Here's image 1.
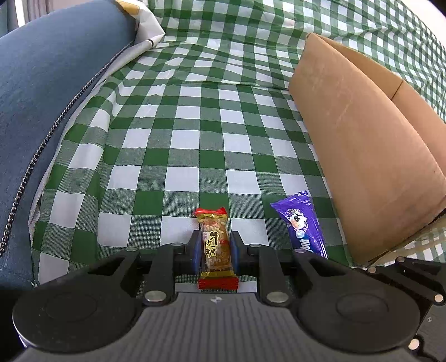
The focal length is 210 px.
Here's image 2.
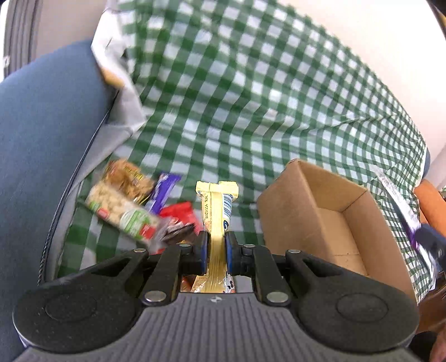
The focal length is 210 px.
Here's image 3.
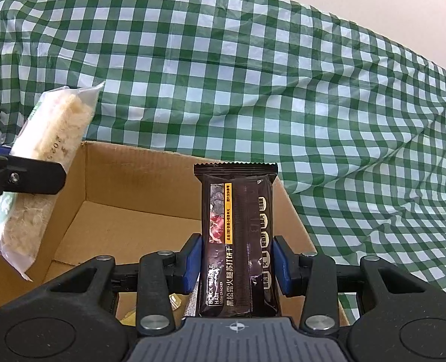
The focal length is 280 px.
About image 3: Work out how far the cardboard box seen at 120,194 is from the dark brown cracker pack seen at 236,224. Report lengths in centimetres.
Roughly 30.6 centimetres.
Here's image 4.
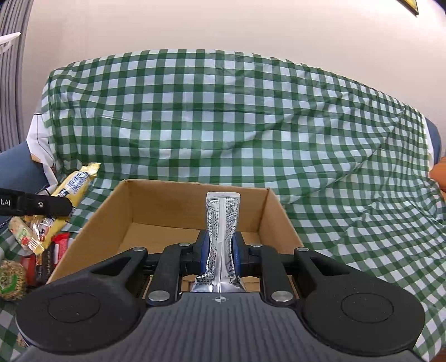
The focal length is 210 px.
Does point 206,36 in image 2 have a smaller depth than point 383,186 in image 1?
No.
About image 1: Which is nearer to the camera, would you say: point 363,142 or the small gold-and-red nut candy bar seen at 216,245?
The small gold-and-red nut candy bar seen at 216,245.
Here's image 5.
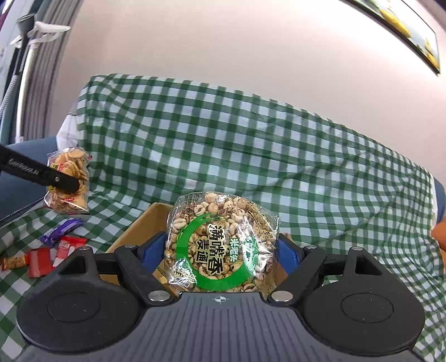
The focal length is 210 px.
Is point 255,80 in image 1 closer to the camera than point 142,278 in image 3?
No.
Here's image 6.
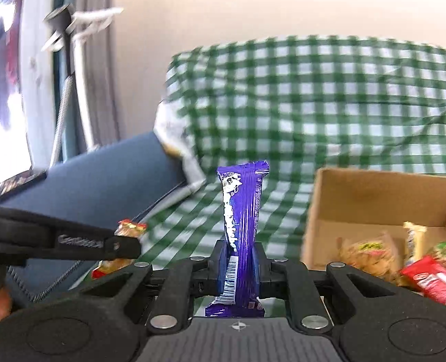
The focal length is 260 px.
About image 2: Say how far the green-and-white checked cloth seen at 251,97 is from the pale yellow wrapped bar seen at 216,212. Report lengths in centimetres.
Roughly 41.6 centimetres.
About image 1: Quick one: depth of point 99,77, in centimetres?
Roughly 27.8 centimetres.
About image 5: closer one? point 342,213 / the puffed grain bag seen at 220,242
The puffed grain bag seen at 220,242.
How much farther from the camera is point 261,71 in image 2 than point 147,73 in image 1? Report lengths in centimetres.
14.6 centimetres.
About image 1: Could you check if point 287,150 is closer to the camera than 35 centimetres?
Yes.
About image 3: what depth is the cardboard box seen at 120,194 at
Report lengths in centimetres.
Roughly 39.8 centimetres.
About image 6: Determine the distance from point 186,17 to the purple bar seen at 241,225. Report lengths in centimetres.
Roughly 97.9 centimetres.
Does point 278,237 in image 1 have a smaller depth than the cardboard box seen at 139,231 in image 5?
Yes.
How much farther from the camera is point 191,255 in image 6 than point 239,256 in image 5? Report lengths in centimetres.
31.7 centimetres.
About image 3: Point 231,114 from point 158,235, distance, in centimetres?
Roughly 33.5 centimetres.
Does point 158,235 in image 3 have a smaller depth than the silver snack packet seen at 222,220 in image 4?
No.
